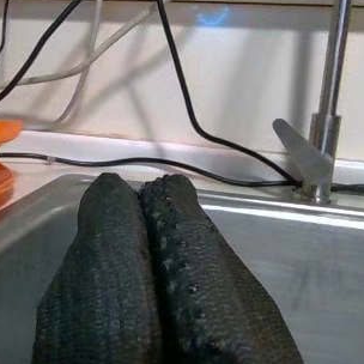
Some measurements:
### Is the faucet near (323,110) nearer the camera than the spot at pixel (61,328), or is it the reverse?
The spot at pixel (61,328)

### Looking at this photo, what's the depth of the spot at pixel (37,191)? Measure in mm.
Around 467 millimetres

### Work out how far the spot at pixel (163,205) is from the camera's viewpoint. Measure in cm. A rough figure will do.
Around 8 centimetres

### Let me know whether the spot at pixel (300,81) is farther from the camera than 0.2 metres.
Yes

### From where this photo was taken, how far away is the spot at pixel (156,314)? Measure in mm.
Around 63 millimetres

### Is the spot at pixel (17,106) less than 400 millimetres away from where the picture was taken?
No

